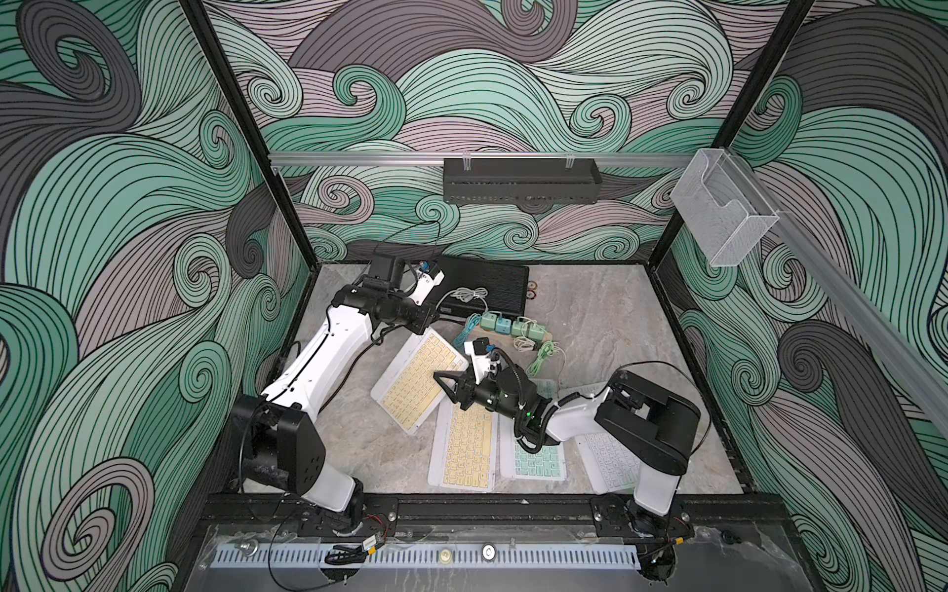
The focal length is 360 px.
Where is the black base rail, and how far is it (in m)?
(229, 511), 0.770 m
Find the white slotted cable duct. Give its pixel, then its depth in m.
(222, 555), 0.710 m
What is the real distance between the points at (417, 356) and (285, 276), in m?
0.56
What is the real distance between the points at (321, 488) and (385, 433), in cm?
32.6
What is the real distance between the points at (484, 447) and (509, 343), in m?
0.28
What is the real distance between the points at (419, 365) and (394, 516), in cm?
31.1
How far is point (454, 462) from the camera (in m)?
0.82
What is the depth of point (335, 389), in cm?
93.8
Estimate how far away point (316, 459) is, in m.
0.47
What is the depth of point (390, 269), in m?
0.65
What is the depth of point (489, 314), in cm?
98.7
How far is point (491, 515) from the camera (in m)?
0.76
